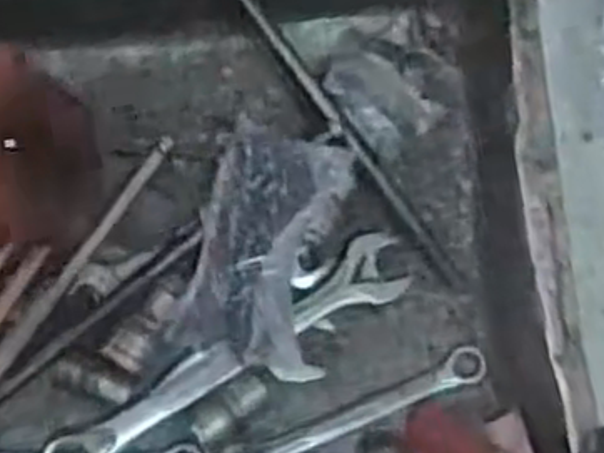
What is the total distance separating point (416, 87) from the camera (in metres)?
0.578

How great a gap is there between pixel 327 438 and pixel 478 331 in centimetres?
9.0

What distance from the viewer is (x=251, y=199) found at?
0.509 m

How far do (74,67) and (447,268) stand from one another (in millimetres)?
212

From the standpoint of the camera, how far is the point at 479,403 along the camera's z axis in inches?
21.59

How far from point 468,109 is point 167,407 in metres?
0.214

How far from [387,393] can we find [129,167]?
0.168m

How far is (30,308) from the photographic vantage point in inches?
20.34

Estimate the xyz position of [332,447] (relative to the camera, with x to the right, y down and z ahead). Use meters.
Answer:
(0.014, 0.106, 0.542)

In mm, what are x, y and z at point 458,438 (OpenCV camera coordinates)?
(73, 100, 541)

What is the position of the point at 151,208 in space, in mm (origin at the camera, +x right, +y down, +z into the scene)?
(-76, -9, 559)

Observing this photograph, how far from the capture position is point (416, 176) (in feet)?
1.866

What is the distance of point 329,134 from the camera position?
0.533m

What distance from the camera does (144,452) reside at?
52.7cm

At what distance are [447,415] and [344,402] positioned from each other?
49 mm

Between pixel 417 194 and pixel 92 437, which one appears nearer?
pixel 92 437

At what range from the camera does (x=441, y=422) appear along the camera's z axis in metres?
0.546

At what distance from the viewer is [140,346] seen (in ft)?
1.695

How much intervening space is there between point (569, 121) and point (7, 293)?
0.971 ft
